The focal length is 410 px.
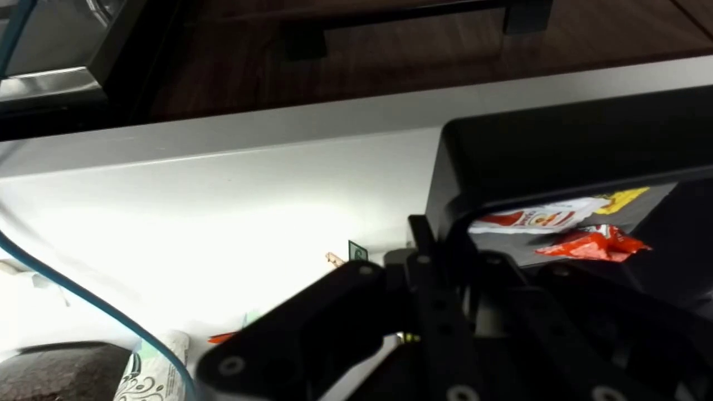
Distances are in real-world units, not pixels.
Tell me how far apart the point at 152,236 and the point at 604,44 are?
40.5 cm

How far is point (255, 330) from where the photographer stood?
95 mm

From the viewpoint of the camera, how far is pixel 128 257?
37.8 centimetres

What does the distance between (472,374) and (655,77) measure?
29.8cm

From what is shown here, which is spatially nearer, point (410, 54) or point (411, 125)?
point (411, 125)

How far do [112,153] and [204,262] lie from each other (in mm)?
143

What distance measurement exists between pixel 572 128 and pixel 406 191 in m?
0.184

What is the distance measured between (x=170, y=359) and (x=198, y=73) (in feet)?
1.080

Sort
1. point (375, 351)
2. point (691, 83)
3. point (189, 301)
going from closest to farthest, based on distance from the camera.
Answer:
point (375, 351)
point (691, 83)
point (189, 301)

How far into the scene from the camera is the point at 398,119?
27.8 cm

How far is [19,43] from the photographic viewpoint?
0.983 feet

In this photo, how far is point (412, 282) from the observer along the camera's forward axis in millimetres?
113

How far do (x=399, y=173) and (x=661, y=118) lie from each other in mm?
180

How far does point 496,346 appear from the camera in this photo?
0.305 feet

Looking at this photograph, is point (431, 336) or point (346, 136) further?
point (346, 136)

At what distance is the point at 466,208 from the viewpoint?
0.416 ft

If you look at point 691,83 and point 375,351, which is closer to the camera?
point 375,351

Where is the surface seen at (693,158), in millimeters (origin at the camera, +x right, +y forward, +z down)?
(103, 126, -13)

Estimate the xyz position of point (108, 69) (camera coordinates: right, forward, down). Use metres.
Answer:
(-0.186, 0.304, -0.099)

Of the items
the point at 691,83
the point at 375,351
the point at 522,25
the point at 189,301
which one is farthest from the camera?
the point at 189,301

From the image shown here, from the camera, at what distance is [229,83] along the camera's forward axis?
1.132 ft

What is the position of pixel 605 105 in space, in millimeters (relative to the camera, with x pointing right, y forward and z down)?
(91, 151, -36)

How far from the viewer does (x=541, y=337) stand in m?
0.086
